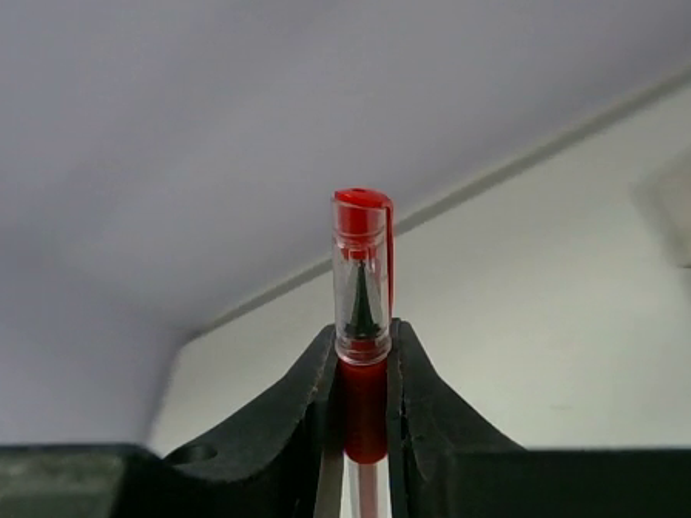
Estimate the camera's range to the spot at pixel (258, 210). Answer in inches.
29.0

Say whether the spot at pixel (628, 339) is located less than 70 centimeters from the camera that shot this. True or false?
True.

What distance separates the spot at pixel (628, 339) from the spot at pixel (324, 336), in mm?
332

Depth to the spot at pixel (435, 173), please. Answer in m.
0.637

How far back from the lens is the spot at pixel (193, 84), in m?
0.599

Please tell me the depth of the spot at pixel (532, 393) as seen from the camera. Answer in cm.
43.6

